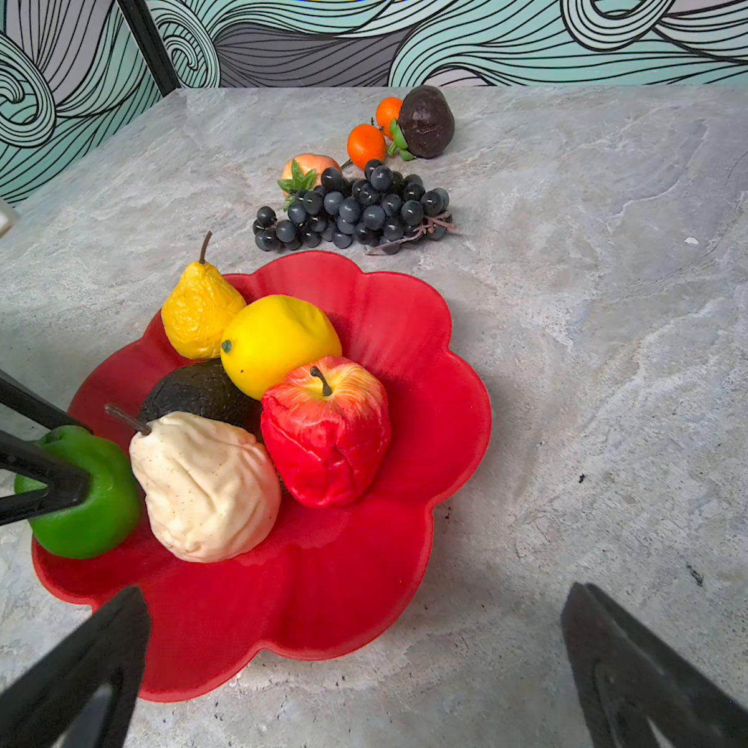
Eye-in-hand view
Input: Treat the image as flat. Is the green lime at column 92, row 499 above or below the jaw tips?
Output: Above
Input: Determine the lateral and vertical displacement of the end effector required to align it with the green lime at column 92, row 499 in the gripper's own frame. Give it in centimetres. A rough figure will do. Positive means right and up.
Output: -12, -5
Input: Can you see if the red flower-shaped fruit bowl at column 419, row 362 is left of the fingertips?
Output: Nope
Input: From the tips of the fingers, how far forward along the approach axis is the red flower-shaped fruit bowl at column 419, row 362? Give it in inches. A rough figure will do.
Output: 7
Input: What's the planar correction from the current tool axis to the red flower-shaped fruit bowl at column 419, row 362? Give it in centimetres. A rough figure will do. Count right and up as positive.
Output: 4, -3
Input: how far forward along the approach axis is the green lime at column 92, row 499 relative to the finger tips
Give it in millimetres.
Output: 90
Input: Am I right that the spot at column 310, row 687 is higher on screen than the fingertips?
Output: Nope
